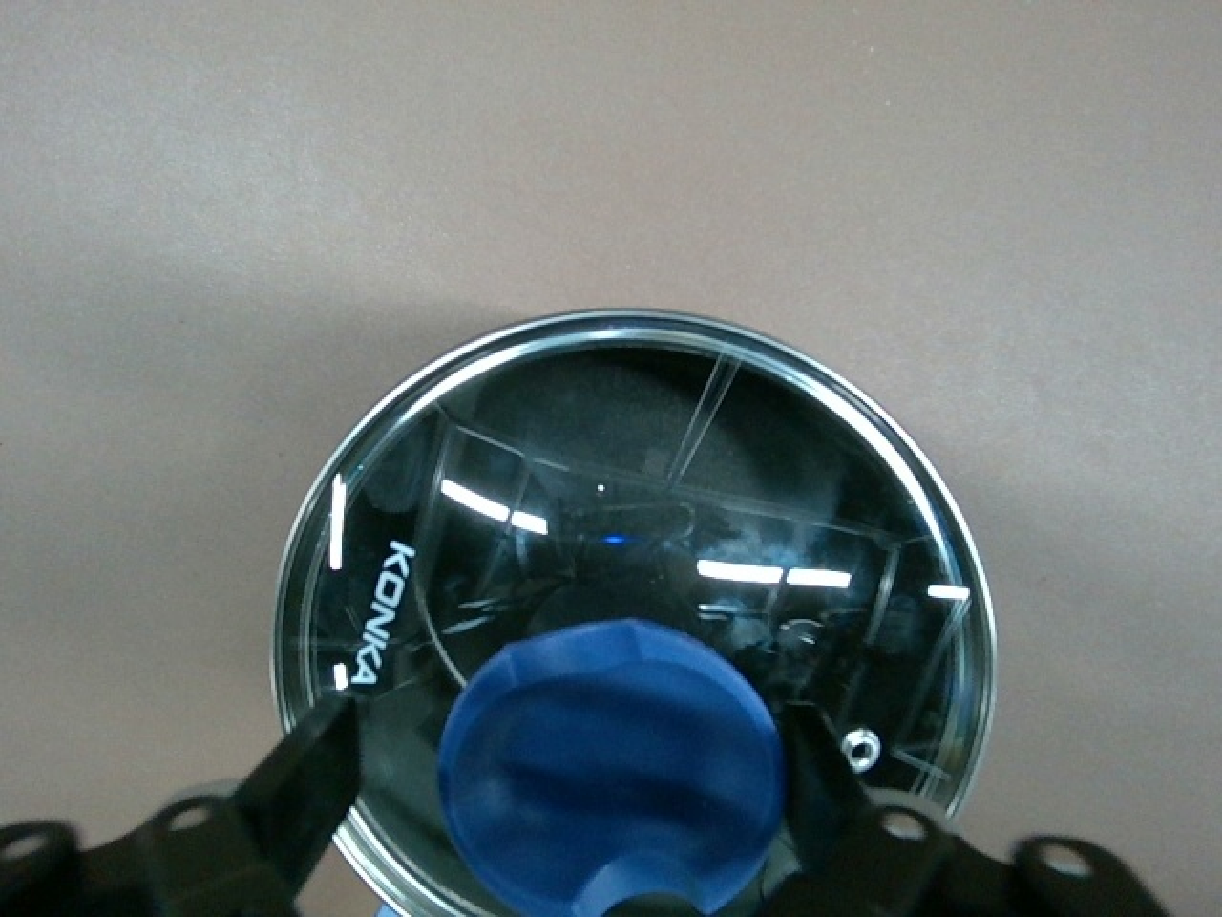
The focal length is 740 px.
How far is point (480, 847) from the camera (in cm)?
13.2
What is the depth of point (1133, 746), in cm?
26.0
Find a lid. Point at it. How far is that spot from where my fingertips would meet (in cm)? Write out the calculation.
Where the fingertips would meet: pixel (570, 746), depth ≈ 16.4 cm
Lid: pixel (587, 467), depth ≈ 20.2 cm
Ahead = object depth - fingertip depth = 20.2 - 16.4 = 3.8 cm
Right of the fingertips ≈ 0.2 cm
Down from the fingertips ≈ -6.2 cm
Total distance = √(ahead² + right² + down²) = √(3.8² + 0.2² + (-6.2)²) = 7.3 cm
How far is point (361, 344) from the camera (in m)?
0.253
